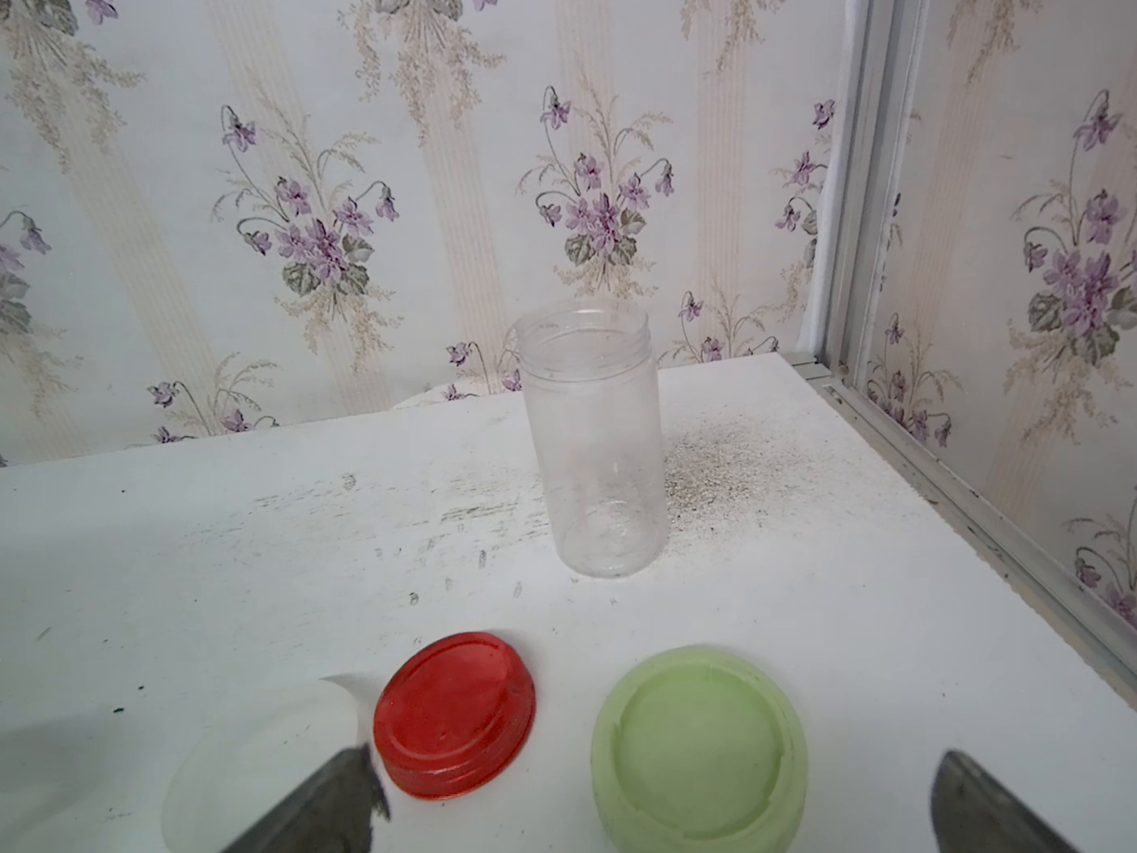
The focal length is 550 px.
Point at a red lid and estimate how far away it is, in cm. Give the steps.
Position in the image: (455, 709)
Edges: (419, 651), (489, 779)
Span in the image = √((489 - 419)² + (779 - 651)²) = 146 px
Real span ≈ 6.2 cm
Depth = focal length × real span / span in the image = 550 × 6.2 / 146 = 23.4 cm
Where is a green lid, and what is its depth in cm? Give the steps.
Position in the image: (698, 735)
Edges: (592, 770), (806, 770)
Span in the image = 806 - 592 = 214 px
Real span ≈ 7.7 cm
Depth = focal length × real span / span in the image = 550 × 7.7 / 214 = 19.8 cm
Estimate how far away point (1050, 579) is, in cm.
32.9
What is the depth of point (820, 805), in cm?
19.8
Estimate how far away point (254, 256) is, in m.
0.426
